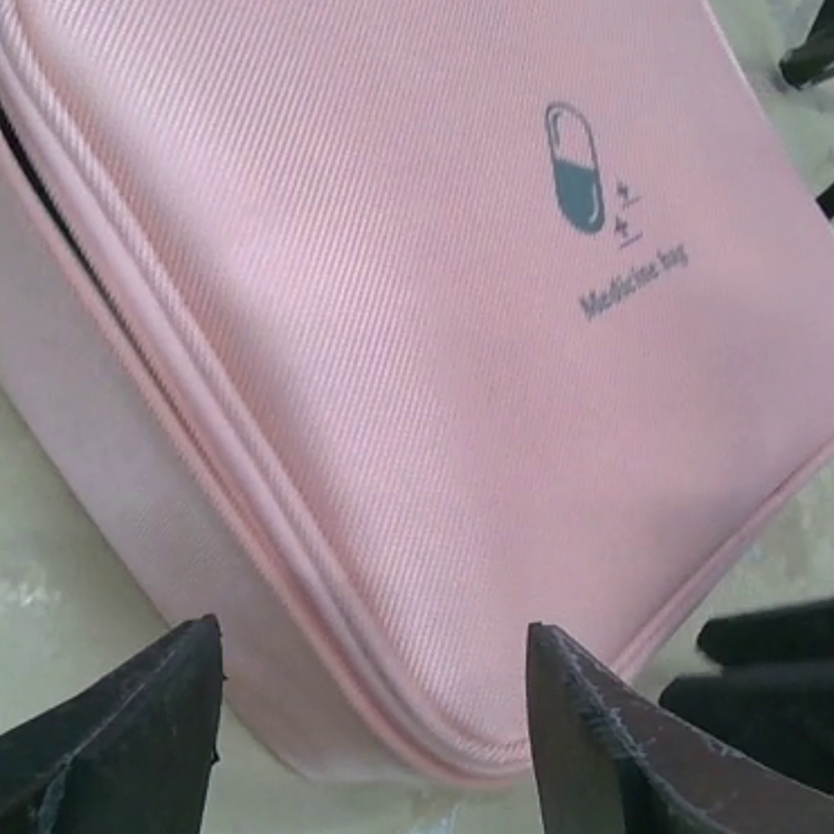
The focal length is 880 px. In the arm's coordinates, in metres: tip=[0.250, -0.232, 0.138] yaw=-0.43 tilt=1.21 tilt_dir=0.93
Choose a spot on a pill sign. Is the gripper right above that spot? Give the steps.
Pill sign: pixel (572, 138)
Going straight down, the gripper lands at: (167, 699)
Gap right in the image ≈ 0.068 m
Gap up in the image ≈ 0.146 m
Image right, in the arm's axes = (cos(yaw), sin(yaw)) = (cos(-0.43), sin(-0.43)) = (0.909, -0.417)
Image up, in the arm's axes = (-sin(yaw), cos(yaw)) = (0.417, 0.909)
Move = gap right · image right + gap up · image up = 0.068 · (0.909, -0.417) + 0.146 · (0.417, 0.909) = (0.123, 0.104) m
New position = tip + move = (0.250, -0.232) + (0.123, 0.104) = (0.373, -0.128) m
Length of the move = √(0.123² + 0.104²) = 0.161 m
Lined up (within 0.02 m)? 0.161 ≥ 0.02, so no
